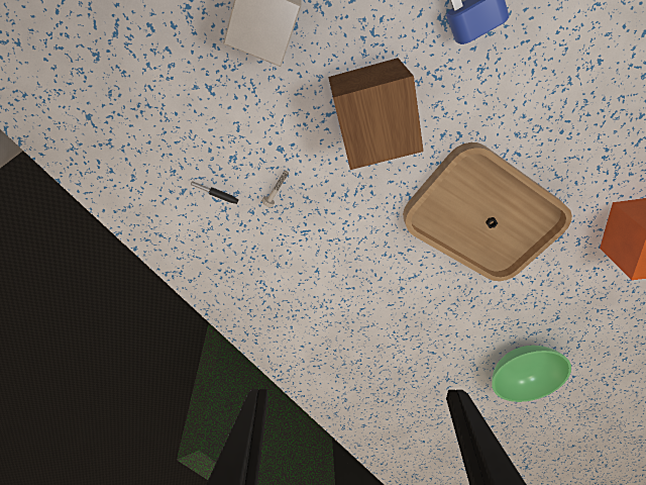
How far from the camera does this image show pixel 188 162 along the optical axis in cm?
39.8

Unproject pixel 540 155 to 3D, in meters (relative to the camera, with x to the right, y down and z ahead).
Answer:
(0.203, -0.081, 0.410)

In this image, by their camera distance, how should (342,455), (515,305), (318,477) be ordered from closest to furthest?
(515,305)
(318,477)
(342,455)

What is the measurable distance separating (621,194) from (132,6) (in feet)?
1.544

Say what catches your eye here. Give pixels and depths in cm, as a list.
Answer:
- tray (480,197): 42.9 cm
- bolt (268,199): 41.4 cm
- plug (475,18): 32.0 cm
- bowl (530,373): 58.2 cm
- nut (492,224): 44.6 cm
- cube (378,112): 32.1 cm

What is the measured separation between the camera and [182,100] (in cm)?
36.7

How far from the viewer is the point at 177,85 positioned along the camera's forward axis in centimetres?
35.9

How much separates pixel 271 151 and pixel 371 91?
0.391 feet

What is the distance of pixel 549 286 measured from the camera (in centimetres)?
50.4

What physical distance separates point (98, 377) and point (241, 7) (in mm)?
1897

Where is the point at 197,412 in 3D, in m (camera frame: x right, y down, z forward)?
(-0.357, 0.483, 1.248)

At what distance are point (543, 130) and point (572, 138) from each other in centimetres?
3.1

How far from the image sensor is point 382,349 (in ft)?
1.803

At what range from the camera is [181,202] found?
42.0 cm

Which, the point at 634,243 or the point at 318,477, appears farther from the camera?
the point at 318,477

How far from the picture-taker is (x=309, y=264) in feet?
1.540

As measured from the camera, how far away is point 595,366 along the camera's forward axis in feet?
1.931

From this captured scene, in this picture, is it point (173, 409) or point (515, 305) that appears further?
point (173, 409)
